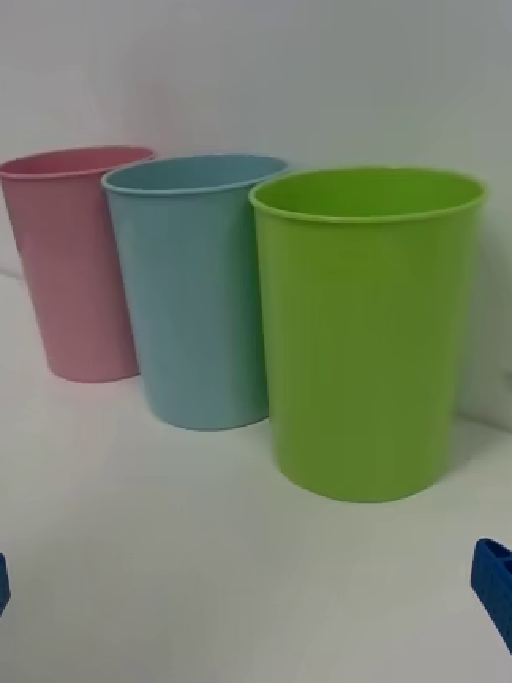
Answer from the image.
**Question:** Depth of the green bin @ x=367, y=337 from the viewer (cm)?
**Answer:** Approx. 41.6 cm.

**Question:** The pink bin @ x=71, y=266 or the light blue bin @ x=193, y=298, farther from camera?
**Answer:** The pink bin.

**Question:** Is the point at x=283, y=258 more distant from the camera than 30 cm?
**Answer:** Yes.

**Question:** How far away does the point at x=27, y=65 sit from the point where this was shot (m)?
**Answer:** Approx. 0.783 m.

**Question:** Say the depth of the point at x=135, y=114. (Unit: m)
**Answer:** Approx. 0.698 m.

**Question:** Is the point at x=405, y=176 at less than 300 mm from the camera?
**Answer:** No.

